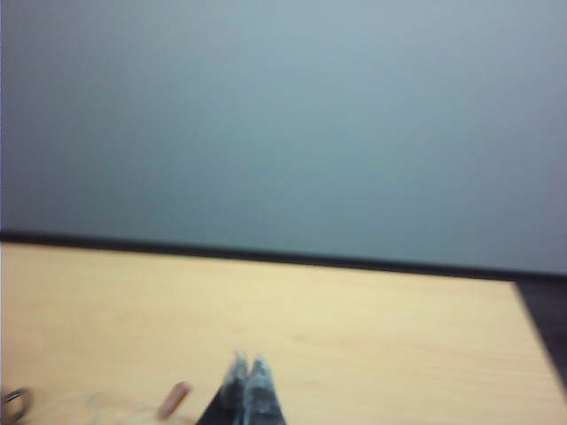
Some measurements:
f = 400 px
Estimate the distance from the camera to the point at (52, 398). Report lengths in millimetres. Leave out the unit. 537
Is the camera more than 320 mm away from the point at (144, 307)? yes
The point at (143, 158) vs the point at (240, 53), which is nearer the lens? point at (240, 53)
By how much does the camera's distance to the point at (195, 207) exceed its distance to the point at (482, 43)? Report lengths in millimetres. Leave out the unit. 426
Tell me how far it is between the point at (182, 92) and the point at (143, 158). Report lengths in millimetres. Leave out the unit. 302
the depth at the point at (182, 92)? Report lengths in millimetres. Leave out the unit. 1268
